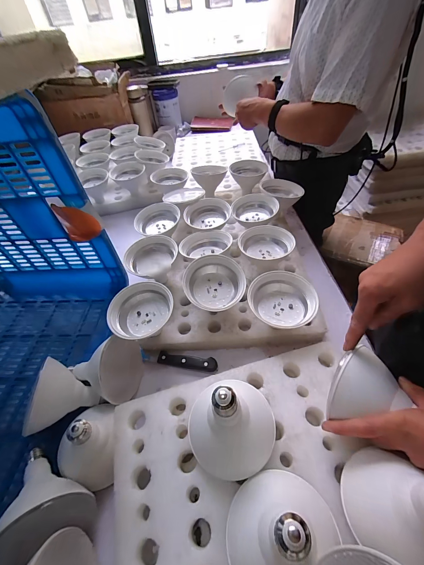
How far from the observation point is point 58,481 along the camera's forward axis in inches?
12.89

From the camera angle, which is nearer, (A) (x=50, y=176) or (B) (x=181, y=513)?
(B) (x=181, y=513)

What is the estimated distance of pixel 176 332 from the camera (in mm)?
503

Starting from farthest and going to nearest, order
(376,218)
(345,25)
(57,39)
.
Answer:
(376,218)
(345,25)
(57,39)

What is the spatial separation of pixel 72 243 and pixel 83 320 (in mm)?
172

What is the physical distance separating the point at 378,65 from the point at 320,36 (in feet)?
0.50

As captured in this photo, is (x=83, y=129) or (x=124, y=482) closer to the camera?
(x=124, y=482)

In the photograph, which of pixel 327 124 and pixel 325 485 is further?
pixel 327 124

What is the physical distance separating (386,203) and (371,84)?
754mm

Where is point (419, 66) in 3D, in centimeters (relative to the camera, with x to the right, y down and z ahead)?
(91.0, -94.9, 110.8)

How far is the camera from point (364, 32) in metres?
0.47

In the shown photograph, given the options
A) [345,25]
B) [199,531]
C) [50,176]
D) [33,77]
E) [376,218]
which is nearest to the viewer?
[33,77]

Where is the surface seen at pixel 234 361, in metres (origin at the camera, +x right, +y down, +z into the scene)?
(0.043, 0.154, 0.492)

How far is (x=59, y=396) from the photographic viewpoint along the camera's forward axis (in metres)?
0.41

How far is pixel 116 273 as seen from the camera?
0.60m

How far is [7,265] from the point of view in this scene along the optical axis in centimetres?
59.5

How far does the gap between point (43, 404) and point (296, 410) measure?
0.38m

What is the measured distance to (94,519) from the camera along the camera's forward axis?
1.127ft

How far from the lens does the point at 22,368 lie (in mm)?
500

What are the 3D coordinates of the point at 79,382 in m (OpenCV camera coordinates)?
(-0.228, 0.172, 0.432)

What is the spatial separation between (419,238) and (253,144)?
3.241 feet

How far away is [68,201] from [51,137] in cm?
10.9

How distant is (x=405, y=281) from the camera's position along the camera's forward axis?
253 mm
